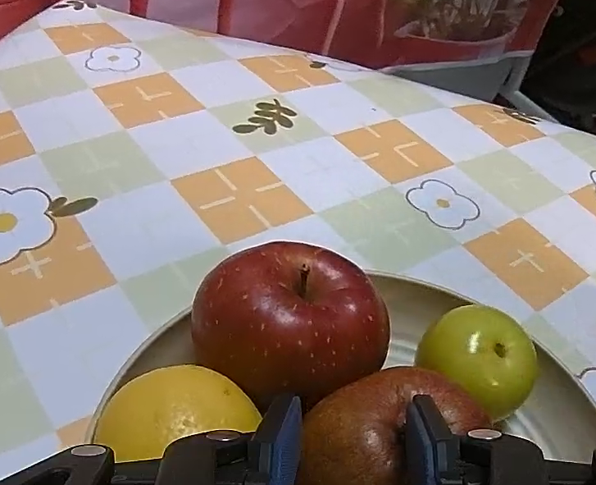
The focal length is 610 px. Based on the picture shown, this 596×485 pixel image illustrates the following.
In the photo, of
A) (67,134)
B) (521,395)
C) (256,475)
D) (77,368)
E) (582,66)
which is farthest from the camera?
(582,66)

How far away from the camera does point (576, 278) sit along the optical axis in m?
0.32

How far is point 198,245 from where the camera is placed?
29.2cm

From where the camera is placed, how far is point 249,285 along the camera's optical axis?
0.20 m

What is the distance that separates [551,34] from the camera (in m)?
1.32

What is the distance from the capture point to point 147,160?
33.5 cm

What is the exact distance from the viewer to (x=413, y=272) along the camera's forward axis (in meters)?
0.30

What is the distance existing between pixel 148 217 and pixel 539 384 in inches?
7.82

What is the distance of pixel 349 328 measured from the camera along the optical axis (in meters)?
0.20

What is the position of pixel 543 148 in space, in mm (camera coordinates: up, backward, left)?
(69, -418, -177)

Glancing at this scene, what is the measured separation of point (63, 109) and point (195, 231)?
0.14 metres

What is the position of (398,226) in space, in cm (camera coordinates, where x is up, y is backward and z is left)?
(0.9, -32.7, -5.4)

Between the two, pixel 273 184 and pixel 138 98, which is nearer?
pixel 273 184

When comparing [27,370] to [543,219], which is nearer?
[27,370]

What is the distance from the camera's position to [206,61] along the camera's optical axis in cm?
42.8

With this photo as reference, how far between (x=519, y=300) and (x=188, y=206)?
0.18 metres

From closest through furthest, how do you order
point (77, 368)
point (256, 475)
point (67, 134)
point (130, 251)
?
point (256, 475)
point (77, 368)
point (130, 251)
point (67, 134)

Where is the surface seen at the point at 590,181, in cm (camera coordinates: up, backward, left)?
(4.4, -39.8, -20.6)

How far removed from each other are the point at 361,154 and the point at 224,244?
0.12 meters

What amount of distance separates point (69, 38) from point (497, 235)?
339mm

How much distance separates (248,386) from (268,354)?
0.52 inches

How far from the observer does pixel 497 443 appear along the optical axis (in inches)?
4.06

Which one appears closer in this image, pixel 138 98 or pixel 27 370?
pixel 27 370
